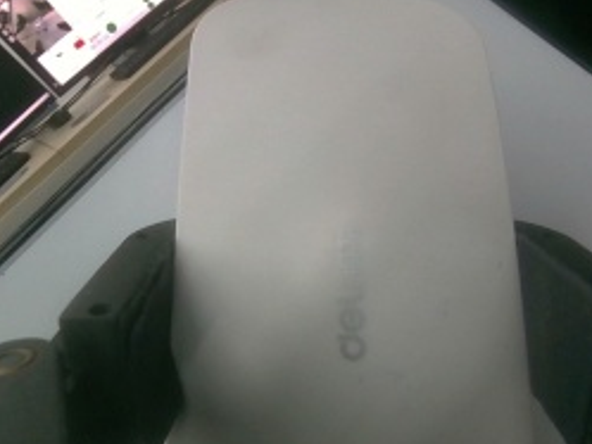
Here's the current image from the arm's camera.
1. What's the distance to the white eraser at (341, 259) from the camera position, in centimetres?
Roughly 8.8 centimeters
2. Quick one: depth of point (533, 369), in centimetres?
Roughly 8.7 centimeters
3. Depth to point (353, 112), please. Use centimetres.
Roughly 9.5 centimeters
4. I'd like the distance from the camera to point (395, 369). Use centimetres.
Roughly 8.4 centimeters
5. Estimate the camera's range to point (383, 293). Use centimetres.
Roughly 8.6 centimeters
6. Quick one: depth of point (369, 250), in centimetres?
Roughly 8.8 centimeters
